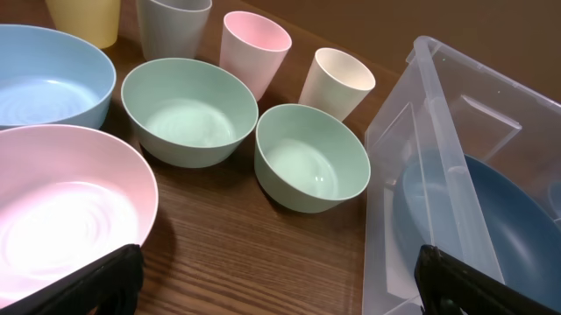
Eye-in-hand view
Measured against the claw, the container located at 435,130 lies right.
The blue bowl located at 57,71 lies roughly 29.8 cm from the fingertips.
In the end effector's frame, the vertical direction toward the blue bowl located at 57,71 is up.
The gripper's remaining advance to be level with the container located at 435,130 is 11.6 cm.
